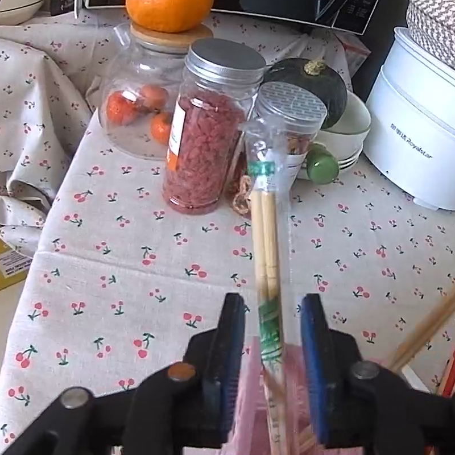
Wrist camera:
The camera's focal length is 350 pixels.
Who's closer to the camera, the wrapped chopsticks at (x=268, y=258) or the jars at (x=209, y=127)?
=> Pretty sure it's the wrapped chopsticks.
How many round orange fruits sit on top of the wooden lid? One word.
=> One
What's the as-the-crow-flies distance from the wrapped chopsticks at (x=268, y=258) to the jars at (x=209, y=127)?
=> Roughly 6.3 in in a straight line.
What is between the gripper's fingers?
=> A pair of chopsticks in a clear wrapper is between the fingers, though it isn't clear that they are gripping it.
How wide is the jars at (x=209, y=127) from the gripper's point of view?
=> I'd put it at 2.1 in.
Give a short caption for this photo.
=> Gripper above a cherry-patterned tablecloth
